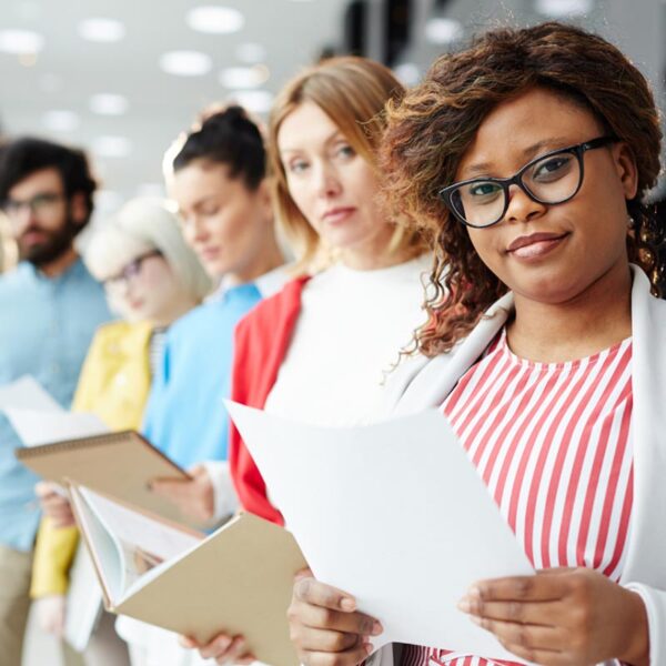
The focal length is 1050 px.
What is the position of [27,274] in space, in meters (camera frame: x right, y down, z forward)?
(-0.95, -0.18, 3.23)

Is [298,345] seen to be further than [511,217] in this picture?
Yes

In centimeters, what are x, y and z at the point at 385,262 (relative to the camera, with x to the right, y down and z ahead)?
(9, -12, 176)

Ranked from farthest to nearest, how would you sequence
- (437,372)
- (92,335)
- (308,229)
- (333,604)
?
(92,335) → (308,229) → (437,372) → (333,604)

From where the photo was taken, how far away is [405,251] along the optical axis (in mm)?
1745

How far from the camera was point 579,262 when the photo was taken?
1083mm

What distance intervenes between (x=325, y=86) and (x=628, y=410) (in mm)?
912

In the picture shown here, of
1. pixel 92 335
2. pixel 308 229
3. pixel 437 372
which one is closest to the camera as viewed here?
pixel 437 372

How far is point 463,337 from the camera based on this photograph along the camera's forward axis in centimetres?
130

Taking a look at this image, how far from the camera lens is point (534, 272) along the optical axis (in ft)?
3.61

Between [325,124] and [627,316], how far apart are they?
2.47 feet

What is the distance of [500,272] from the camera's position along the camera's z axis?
1.14m

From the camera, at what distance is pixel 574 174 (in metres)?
1.07

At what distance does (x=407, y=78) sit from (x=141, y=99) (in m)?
5.56

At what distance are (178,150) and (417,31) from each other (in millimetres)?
3140

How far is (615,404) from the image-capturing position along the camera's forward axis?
41.8 inches

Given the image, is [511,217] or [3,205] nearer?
[511,217]

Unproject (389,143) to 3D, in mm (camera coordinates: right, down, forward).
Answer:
(67, -228, 1259)

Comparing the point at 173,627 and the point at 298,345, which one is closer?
the point at 173,627

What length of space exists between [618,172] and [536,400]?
10.3 inches

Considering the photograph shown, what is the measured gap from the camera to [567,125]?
109 centimetres

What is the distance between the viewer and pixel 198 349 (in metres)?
2.24

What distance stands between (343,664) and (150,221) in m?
1.88
